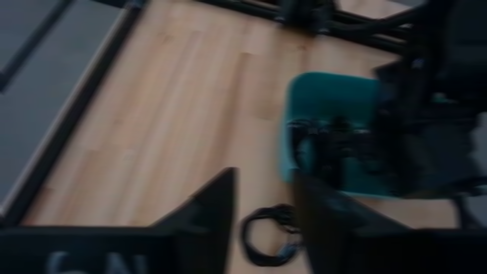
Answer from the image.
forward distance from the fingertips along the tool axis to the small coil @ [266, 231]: 9.3 in
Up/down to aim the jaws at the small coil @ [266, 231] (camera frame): Down
